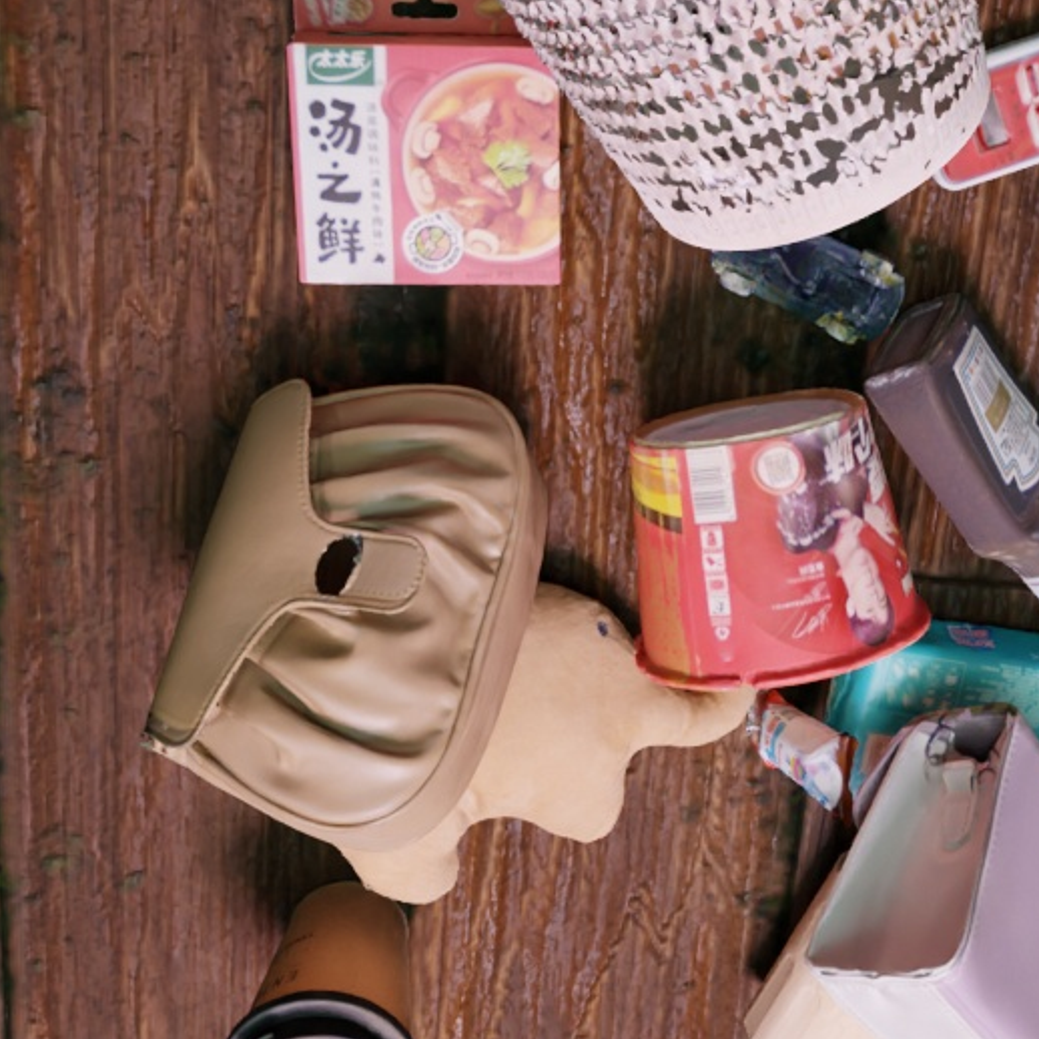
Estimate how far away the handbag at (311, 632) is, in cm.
79.8
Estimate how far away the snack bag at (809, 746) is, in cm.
89.5
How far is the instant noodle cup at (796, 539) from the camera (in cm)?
83.4
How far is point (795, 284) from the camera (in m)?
0.82
